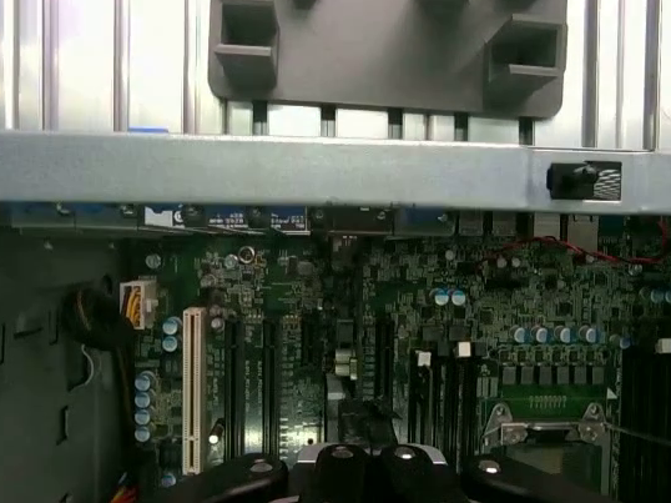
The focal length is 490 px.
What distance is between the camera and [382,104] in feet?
0.940

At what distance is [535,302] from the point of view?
275mm

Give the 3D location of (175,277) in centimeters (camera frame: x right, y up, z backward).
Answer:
(-8.6, -1.4, -26.5)

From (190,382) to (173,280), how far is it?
0.180ft

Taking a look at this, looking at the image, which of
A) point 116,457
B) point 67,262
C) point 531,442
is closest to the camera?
point 67,262

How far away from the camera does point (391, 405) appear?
0.267m

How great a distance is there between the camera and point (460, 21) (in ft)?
0.946

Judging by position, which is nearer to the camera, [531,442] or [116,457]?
[116,457]

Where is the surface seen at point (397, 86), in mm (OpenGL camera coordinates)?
(36, 96, -287)

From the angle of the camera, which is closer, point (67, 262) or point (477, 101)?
point (67, 262)

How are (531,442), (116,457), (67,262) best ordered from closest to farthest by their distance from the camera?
(67,262) < (116,457) < (531,442)

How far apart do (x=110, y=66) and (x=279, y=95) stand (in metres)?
0.096

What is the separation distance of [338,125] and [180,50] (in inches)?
3.90

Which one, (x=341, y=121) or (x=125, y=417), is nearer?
(x=125, y=417)

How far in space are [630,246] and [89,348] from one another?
0.292m

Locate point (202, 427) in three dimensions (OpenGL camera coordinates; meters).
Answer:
(-0.071, -0.094, -0.260)

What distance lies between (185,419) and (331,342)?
0.284 feet

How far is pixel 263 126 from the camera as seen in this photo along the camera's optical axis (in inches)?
11.24

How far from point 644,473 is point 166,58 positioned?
36.4 centimetres

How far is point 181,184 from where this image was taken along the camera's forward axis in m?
0.118

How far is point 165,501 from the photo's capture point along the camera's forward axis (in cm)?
8.7

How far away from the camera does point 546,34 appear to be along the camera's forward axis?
255 millimetres

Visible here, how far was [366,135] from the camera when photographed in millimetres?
291
